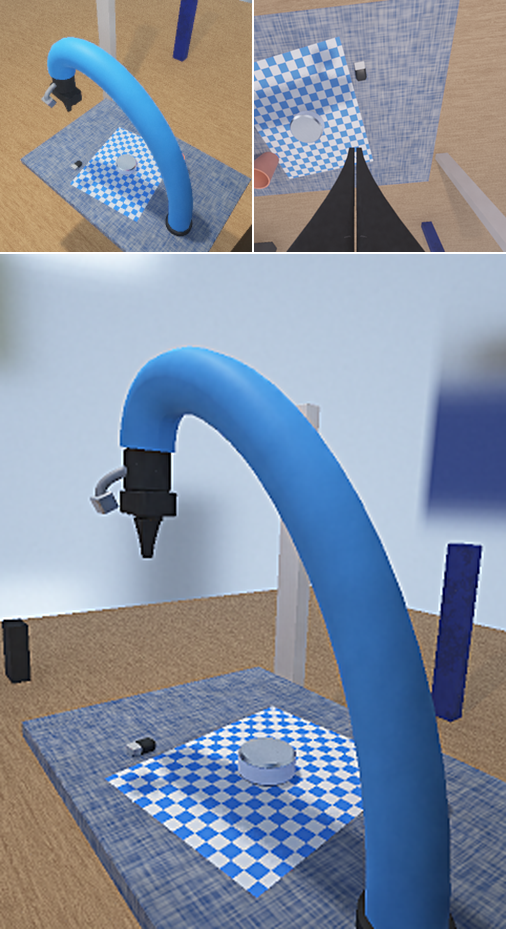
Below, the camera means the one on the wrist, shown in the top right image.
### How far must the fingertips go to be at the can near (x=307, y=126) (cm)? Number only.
32.4

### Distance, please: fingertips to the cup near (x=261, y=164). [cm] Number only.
41.6

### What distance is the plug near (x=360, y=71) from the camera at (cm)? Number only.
33.7

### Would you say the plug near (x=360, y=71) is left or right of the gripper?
right

